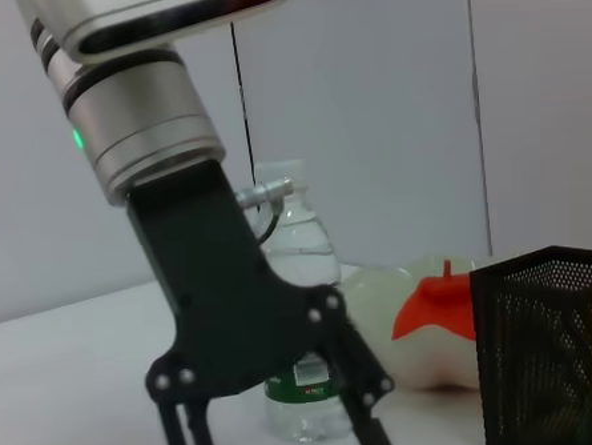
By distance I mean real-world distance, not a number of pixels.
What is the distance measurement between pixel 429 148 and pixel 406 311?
279 mm

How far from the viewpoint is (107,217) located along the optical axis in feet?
3.22

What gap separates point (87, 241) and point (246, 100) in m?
0.28

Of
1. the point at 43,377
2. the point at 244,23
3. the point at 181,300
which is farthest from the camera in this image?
the point at 244,23

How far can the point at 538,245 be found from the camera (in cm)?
73.5

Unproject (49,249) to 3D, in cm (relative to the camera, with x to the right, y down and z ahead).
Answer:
(-29.0, 3.2, 95.1)

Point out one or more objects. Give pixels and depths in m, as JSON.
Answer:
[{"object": "pen holder", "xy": [571, 364], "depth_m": 0.397}, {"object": "bottle", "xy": [311, 264], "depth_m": 0.495}, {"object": "orange", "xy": [438, 296], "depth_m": 0.572}, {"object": "fruit plate", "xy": [385, 305], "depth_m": 0.670}]

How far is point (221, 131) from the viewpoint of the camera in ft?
3.45

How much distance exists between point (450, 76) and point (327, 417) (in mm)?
397

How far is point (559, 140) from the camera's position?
2.266 feet

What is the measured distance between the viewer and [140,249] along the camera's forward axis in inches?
39.83

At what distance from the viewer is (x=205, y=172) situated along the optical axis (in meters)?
0.33

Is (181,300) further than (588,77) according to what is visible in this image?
No

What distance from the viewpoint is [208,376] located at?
12.19 inches

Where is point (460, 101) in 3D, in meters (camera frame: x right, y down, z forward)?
(0.157, -0.115, 0.770)

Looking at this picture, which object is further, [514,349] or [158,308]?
[158,308]

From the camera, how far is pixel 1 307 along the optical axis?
3.060 ft

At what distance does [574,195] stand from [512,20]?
160mm
